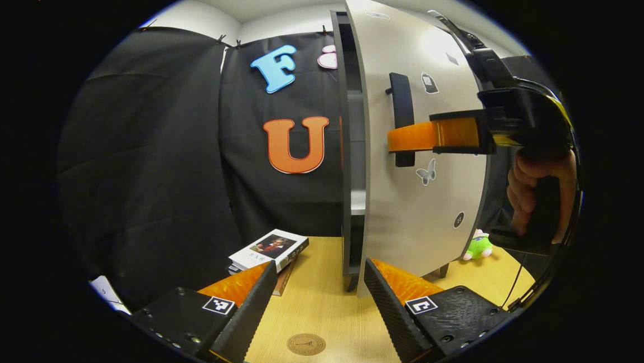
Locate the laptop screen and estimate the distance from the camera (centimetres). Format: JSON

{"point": null, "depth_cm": null}

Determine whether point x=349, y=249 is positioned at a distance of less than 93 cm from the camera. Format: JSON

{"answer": true}

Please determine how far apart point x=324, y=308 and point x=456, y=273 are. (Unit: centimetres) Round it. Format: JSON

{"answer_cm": 47}

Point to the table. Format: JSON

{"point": [321, 306]}

